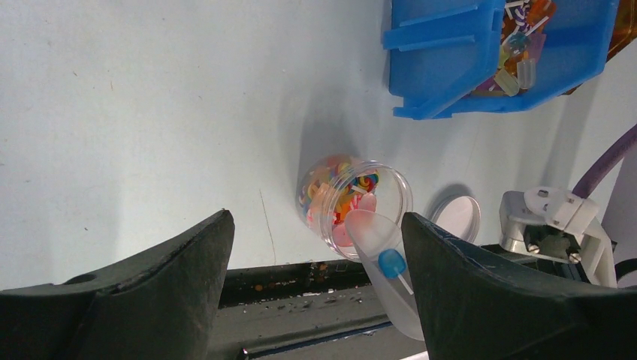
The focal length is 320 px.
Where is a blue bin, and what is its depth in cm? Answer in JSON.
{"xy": [441, 40], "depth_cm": 22.9}
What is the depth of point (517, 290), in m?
0.06
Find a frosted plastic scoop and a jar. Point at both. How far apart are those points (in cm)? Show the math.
Frosted plastic scoop: at (370, 226), depth ≈ 25.9 cm
Jar: at (370, 180), depth ≈ 29.3 cm
Gap in the image plane ≈ 3.8 cm
Depth gap = 29.3 - 25.9 = 3.4 cm
Straight-line distance = √(gap in the image plane² + depth gap²) = √(3.8² + 3.4²) = 5.1 cm
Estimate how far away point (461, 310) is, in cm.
8.7
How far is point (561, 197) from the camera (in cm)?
18.3
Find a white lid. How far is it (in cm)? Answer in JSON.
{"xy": [457, 213], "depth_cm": 40.4}
